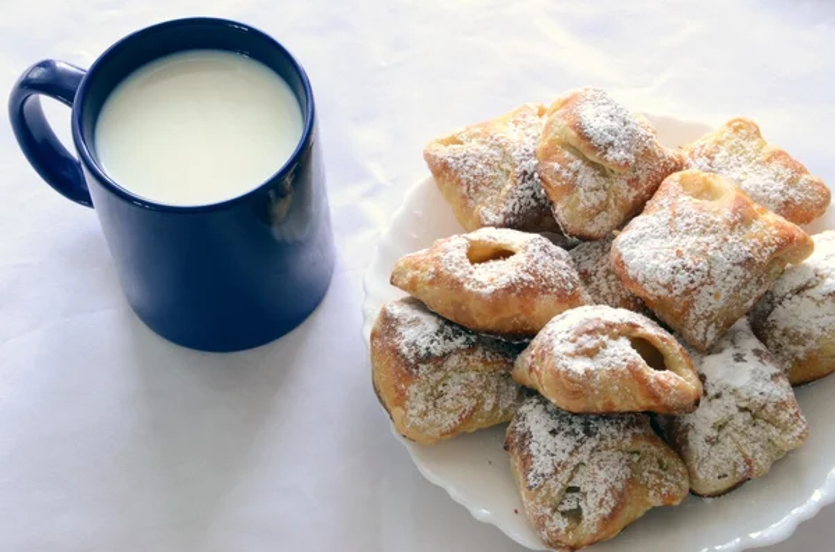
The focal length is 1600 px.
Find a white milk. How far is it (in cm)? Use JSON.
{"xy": [198, 128], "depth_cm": 55.5}
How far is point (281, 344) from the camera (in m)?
0.609
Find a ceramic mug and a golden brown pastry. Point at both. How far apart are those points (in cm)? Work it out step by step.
Ceramic mug: at (201, 244), depth ≈ 53.6 cm
Golden brown pastry: at (704, 255), depth ≈ 52.6 cm
Difference in the image plane ≈ 16.7 cm
Depth difference = 53.6 - 52.6 = 1.0 cm
Total distance = √(difference in the image plane² + depth difference²) = √(16.7² + 1.0²) = 16.7 cm
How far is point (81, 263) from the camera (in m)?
0.630
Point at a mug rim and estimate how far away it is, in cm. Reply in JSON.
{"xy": [208, 206], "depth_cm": 52.0}
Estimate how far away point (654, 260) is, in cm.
52.7
